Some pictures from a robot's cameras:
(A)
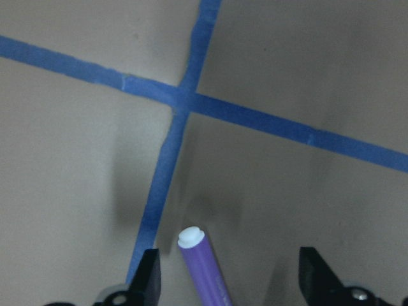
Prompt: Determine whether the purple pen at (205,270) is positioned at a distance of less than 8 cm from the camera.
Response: No

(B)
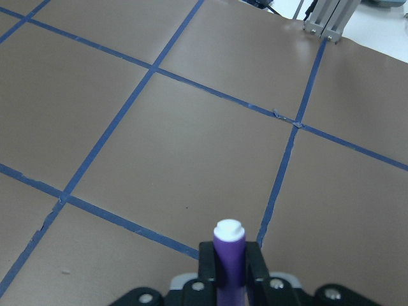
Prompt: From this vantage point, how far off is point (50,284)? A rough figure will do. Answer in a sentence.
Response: Its depth is about 32 cm.

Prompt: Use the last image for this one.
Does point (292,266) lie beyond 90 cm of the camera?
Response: No

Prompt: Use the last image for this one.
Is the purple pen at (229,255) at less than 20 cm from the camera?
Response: Yes

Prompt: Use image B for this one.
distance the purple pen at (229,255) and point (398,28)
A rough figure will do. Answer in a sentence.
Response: The distance is about 79 cm.

